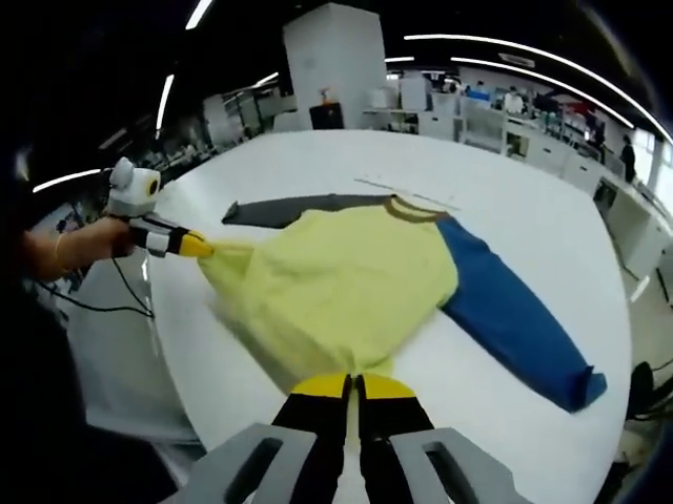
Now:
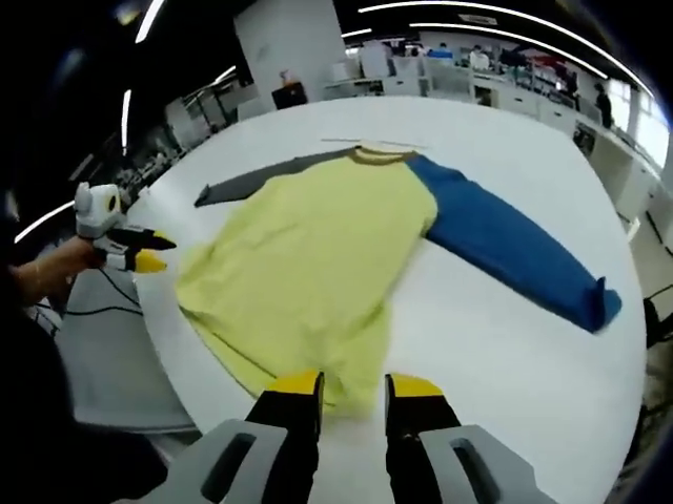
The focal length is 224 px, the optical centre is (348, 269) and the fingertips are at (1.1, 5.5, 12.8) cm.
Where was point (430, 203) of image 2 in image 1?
[452, 274]
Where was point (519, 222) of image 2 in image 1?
[531, 303]
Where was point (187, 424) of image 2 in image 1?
[192, 438]
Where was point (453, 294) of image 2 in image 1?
[455, 367]
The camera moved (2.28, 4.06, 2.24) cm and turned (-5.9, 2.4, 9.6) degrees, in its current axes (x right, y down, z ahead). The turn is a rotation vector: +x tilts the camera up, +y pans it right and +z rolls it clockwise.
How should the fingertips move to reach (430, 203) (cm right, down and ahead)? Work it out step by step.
Match in image 1: (452, 274)
Lens distortion: too large to triangulate
Depth by eye ≈ 26.3 cm
Right of the camera ≈ 10.5 cm
Down from the camera ≈ -8.5 cm
From the fingertips = (right, down, depth) - fingertips = (10.5, -8.5, 26.3) - (1.1, 5.5, 12.8) = (9.4, -14.0, 13.5) cm
Between the fingers? no
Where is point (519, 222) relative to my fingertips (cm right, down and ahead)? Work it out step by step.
Match in image 1: (531, 303)
Lens distortion: too large to triangulate
Depth by eye ≈ 22.5 cm
Right of the camera ≈ 22.6 cm
Down from the camera ≈ -6.3 cm
From the fingertips = (right, down, depth) - fingertips = (22.6, -6.3, 22.5) - (1.1, 5.5, 12.8) = (21.5, -11.8, 9.7) cm
Between the fingers? no
